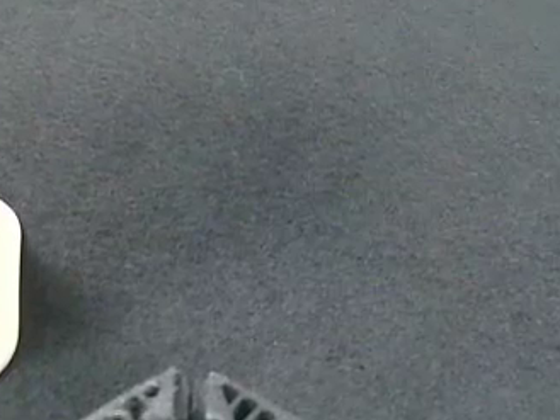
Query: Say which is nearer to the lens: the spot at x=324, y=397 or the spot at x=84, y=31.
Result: That would be the spot at x=324, y=397.
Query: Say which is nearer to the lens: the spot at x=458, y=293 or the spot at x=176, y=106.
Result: That would be the spot at x=458, y=293.
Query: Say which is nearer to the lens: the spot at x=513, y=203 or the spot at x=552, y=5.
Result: That would be the spot at x=513, y=203.
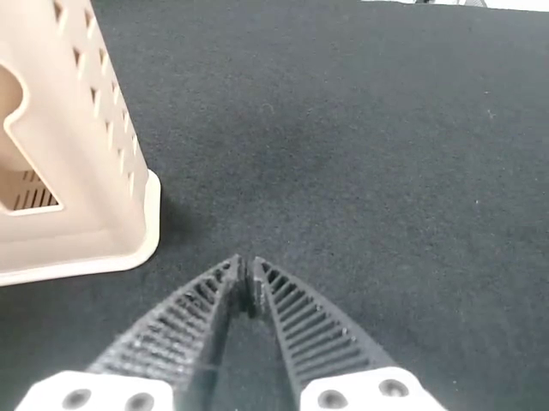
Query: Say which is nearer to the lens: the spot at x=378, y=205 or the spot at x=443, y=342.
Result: That would be the spot at x=443, y=342.
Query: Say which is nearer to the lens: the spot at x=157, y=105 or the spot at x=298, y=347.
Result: That would be the spot at x=298, y=347.
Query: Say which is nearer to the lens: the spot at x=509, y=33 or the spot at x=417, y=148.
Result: That would be the spot at x=417, y=148.
